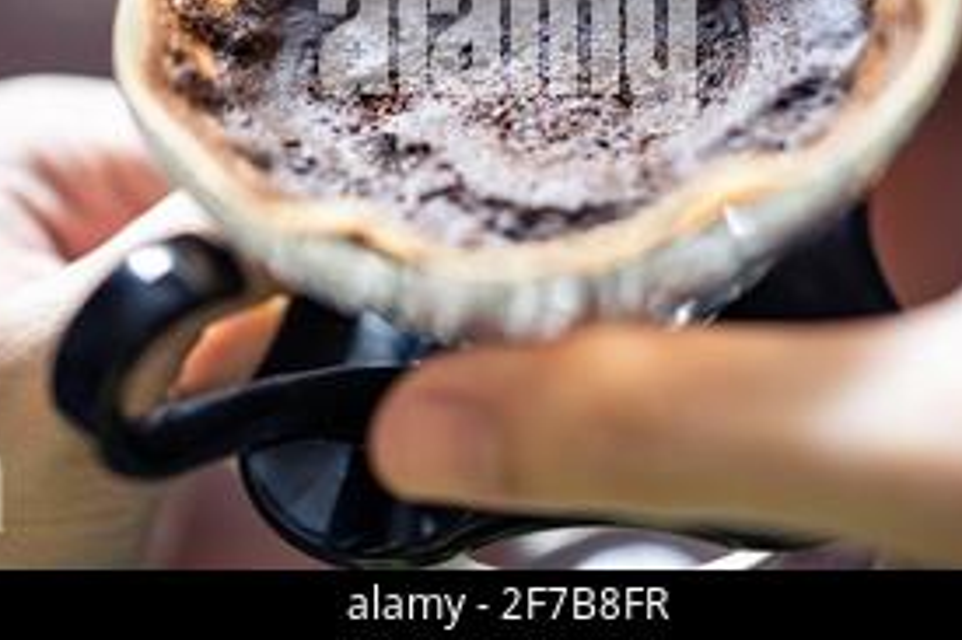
### Depth to the pour-over coffee dripper seen at (x=348, y=389), please.
38.6 cm

